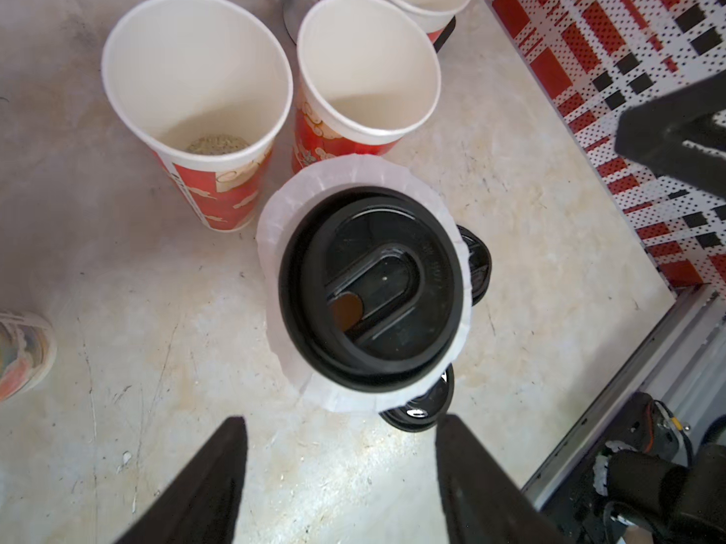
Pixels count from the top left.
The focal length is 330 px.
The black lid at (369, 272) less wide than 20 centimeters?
Yes.
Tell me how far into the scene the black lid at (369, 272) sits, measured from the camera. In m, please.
Approx. 0.147 meters.
